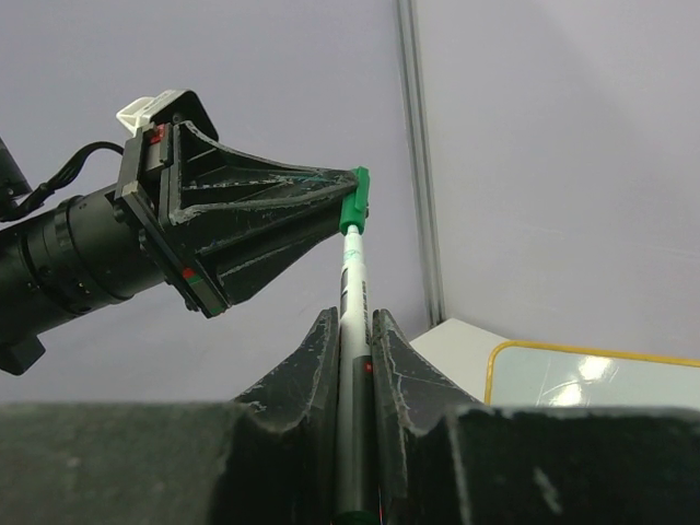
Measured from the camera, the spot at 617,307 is 72 cm away.
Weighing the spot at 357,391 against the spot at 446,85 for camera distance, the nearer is the spot at 357,391.
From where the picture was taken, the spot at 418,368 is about 9 cm away.
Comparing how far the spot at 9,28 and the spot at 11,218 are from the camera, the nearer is the spot at 11,218.
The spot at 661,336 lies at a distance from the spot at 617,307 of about 7 cm.
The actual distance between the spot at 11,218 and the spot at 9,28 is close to 43 cm.
